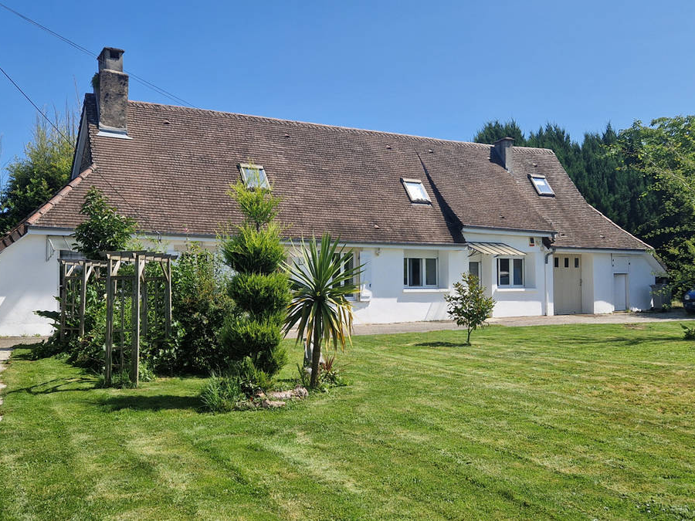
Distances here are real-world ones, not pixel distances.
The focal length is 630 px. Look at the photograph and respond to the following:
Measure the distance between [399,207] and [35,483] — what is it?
62.8 feet

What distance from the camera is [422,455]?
589 cm

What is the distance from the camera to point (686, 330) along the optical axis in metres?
16.3

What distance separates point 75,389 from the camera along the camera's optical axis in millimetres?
9248

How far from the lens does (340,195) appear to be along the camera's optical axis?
22.6 m

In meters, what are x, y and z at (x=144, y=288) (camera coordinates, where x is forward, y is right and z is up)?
(10.41, -3.39, -0.46)

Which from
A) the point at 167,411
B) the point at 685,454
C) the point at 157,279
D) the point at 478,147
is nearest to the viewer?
the point at 685,454

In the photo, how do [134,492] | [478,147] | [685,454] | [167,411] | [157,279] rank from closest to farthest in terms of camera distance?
[134,492] < [685,454] < [167,411] < [157,279] < [478,147]

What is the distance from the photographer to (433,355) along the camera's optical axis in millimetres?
13209

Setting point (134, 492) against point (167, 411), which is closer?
point (134, 492)

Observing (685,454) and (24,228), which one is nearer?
(685,454)

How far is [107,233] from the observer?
13594 millimetres

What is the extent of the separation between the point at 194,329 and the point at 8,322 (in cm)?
877

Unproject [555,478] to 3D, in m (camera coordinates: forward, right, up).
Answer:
(5.28, 1.71, -1.80)

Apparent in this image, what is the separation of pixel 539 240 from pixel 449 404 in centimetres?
1824

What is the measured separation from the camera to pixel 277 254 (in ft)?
28.2

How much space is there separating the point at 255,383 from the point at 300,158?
16.3 metres

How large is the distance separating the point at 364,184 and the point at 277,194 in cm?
386

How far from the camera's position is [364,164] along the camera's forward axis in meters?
24.9

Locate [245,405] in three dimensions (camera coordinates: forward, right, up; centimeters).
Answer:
(794, -129, -184)

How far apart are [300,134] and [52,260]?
37.3ft

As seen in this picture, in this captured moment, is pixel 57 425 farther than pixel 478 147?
No

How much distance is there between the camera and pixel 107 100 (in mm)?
20522
